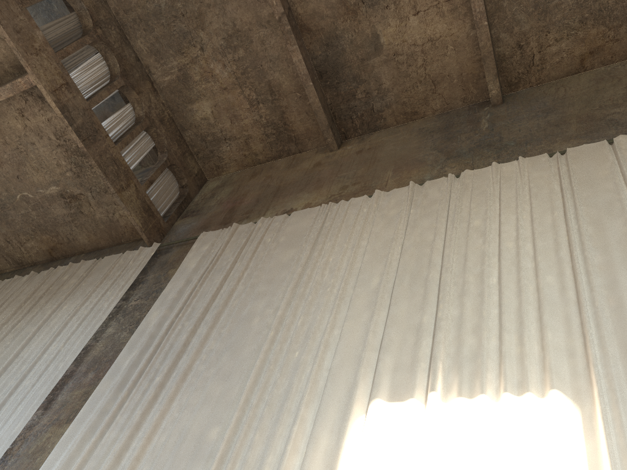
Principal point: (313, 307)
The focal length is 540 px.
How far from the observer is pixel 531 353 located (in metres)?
4.95

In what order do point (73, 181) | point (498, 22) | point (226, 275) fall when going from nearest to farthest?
point (226, 275) < point (498, 22) < point (73, 181)

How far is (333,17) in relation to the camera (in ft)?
31.6

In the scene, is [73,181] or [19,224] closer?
[73,181]

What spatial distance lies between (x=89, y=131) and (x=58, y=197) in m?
2.25

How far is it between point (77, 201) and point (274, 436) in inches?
319

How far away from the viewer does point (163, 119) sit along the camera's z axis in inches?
452

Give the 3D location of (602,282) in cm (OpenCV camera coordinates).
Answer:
(283, -25, 528)

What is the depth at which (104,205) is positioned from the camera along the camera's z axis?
11044 millimetres

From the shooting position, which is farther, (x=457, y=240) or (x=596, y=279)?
(x=457, y=240)

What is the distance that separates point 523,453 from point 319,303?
3.25 metres

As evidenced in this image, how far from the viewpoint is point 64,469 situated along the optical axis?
6338mm

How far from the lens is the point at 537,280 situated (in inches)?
221

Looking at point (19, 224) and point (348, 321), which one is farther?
point (19, 224)

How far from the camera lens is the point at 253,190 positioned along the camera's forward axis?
11.1m

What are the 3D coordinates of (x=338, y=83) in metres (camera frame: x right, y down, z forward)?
(0.49, -4.33, 10.40)

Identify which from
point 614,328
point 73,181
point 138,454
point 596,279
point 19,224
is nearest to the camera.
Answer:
point 614,328

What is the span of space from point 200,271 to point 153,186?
11.9ft

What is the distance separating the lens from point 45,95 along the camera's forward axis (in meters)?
8.92

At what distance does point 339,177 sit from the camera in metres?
9.89

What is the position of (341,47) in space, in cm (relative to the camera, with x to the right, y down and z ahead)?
(53, -481, 993)

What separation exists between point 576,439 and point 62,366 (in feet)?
23.4

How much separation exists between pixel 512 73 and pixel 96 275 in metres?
8.57
